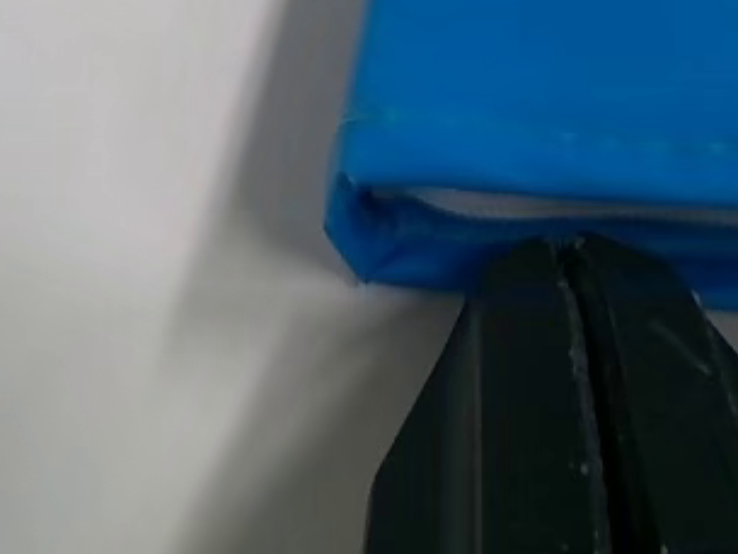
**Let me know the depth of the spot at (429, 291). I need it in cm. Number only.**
10.4

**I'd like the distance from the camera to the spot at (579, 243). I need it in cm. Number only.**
8.6

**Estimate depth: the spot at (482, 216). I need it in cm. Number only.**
9.6

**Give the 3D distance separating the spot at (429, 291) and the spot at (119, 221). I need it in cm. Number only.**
3.7

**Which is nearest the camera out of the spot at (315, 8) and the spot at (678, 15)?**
spot at (678, 15)

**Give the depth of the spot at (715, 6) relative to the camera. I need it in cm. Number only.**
9.9

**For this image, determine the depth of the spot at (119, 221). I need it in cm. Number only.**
11.2

